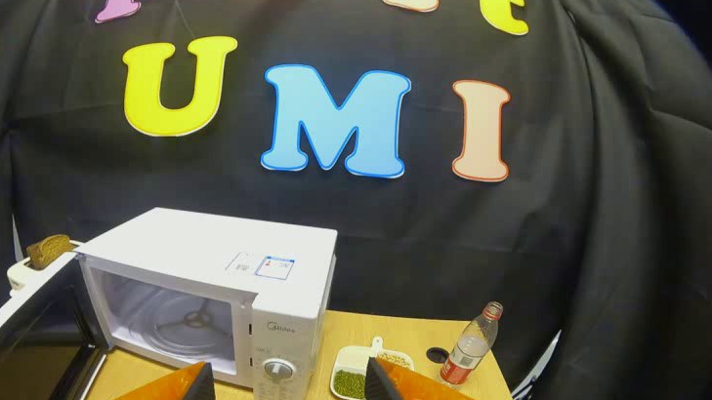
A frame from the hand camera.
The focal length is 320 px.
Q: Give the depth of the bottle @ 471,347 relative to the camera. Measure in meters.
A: 0.420 meters.
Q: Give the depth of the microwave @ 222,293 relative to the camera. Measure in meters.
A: 0.323 meters.
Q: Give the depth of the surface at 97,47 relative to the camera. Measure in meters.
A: 0.496 meters.
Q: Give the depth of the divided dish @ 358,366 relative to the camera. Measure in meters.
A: 0.466 meters.
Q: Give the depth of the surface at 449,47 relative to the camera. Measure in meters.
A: 0.625 meters.
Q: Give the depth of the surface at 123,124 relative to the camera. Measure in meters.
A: 0.560 meters.
